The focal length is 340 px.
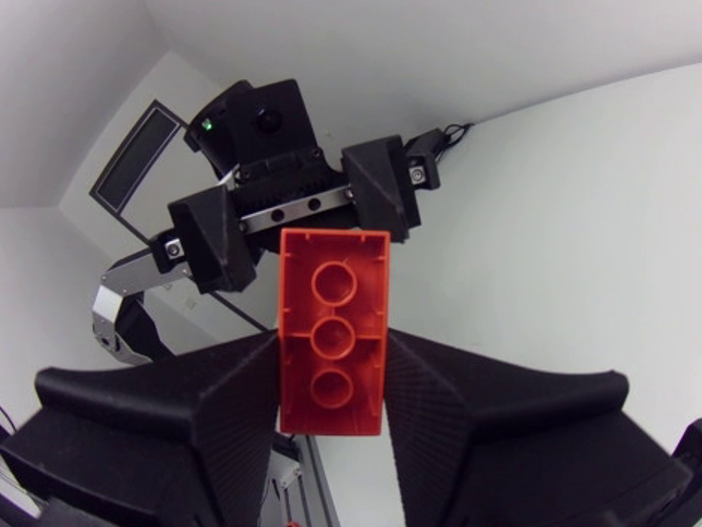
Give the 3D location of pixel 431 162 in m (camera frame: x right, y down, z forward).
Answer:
(0.045, -0.056, 0.181)

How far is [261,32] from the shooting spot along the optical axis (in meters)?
1.182

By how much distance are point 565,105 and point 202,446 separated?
0.778 m

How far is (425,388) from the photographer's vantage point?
2.62 inches

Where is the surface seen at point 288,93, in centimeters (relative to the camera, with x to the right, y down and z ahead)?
(-3.4, -9.4, 16.9)

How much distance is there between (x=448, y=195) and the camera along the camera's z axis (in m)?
0.799

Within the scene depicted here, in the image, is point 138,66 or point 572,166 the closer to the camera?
point 572,166

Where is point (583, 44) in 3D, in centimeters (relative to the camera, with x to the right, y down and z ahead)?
(44.3, -40.0, 42.6)

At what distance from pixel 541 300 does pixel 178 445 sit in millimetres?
425

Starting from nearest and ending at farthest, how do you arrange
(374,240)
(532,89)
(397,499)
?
(374,240), (397,499), (532,89)

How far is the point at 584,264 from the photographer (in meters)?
0.342

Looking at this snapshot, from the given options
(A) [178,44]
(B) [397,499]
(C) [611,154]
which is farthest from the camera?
(A) [178,44]

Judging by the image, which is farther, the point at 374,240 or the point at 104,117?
the point at 104,117

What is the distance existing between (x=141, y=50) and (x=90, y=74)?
51.6cm

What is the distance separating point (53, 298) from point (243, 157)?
82.21 inches

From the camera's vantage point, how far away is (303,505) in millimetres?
405

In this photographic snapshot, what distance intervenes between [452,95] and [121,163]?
268.2cm

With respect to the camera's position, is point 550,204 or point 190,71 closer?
point 550,204

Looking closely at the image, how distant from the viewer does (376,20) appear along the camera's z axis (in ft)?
2.510

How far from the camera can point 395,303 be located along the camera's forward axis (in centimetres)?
68.8

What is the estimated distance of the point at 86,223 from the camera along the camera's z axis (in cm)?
230.4

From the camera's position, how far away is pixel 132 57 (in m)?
1.859

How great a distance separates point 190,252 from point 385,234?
0.098 m
